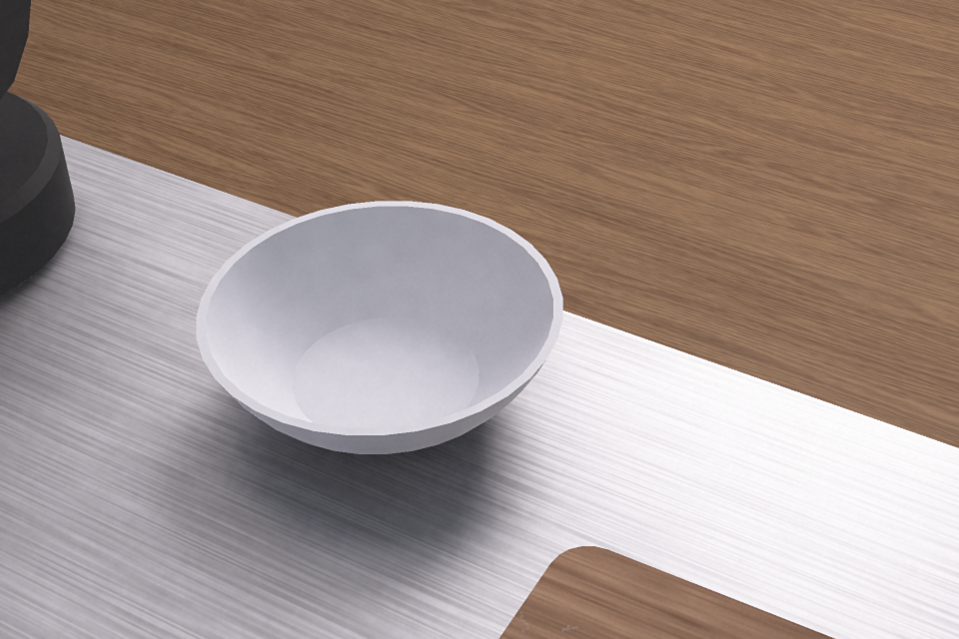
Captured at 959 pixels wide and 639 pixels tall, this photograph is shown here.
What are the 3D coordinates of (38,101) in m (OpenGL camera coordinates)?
(-0.547, 0.271, -1.969)

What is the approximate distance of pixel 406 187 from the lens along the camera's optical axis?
5.933 feet

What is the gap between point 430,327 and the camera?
1.736 ft

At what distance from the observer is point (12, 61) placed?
21.20 inches

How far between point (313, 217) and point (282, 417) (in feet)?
0.318

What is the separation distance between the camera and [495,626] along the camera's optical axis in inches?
17.20

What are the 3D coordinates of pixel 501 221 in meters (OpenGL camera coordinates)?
(0.025, 0.109, -1.754)

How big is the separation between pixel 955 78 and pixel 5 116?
159.0 centimetres

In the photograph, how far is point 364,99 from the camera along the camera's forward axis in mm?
1954

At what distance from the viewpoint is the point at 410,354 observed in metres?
0.519

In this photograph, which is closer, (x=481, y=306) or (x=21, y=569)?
(x=21, y=569)

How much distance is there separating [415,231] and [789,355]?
42.86 inches

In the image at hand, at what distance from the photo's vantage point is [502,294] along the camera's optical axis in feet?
1.706

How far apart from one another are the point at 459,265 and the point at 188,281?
3.91 inches

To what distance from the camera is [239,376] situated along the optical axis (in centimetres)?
49.0

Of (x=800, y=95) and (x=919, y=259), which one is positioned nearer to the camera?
(x=919, y=259)

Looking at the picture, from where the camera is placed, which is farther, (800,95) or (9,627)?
(800,95)
